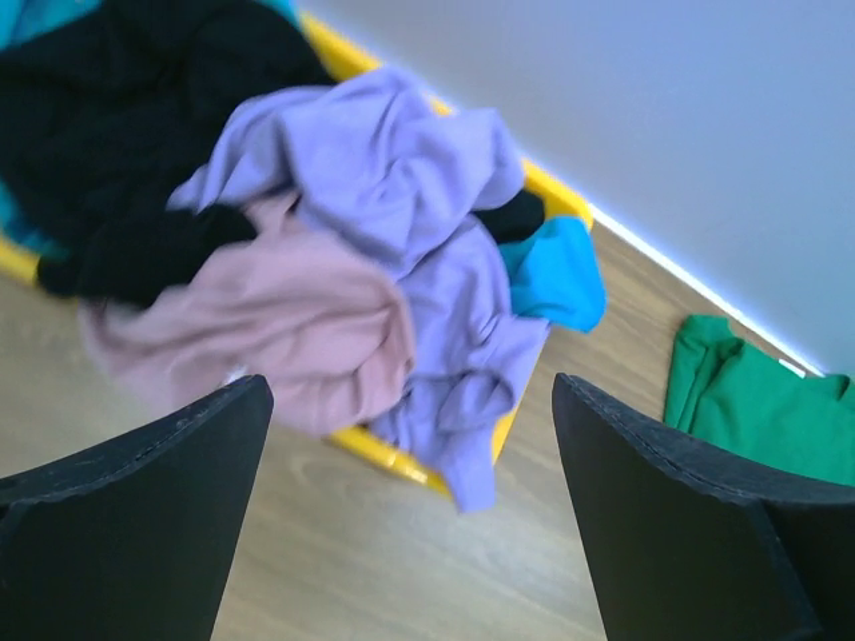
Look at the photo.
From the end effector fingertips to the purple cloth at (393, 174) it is 184 mm.
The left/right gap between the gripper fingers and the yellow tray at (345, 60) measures 53 mm to the left.
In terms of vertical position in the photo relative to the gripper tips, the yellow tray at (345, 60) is further up.
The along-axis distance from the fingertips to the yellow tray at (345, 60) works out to 294 mm.
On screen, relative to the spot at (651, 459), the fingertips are higher.
